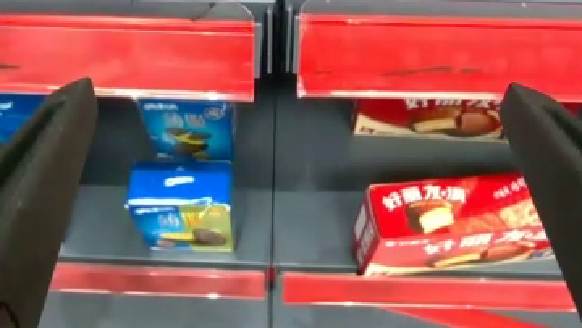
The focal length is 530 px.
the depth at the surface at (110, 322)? 879 mm
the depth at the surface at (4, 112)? 511 mm
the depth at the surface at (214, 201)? 485 mm
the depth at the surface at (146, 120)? 555 mm
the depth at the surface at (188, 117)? 547 mm
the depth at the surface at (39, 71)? 245 mm
